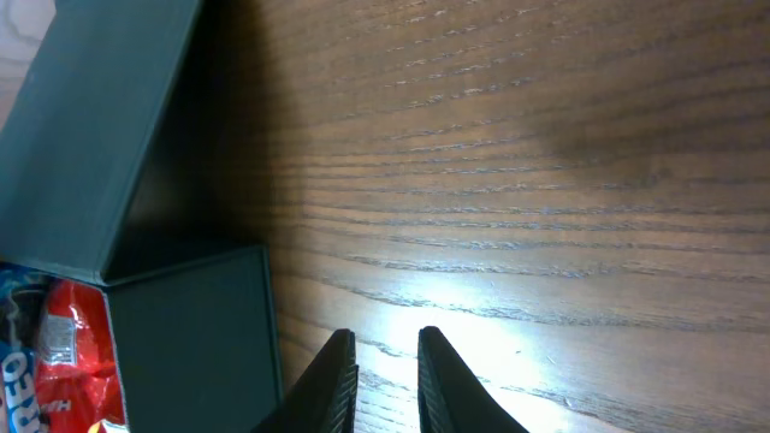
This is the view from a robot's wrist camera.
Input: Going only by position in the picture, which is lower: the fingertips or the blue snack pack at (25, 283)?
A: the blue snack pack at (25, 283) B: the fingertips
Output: B
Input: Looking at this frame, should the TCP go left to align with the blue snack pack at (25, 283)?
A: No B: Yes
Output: B
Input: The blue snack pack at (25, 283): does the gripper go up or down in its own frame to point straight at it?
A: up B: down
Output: B
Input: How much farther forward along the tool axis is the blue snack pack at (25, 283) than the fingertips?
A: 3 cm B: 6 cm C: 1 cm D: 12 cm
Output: D
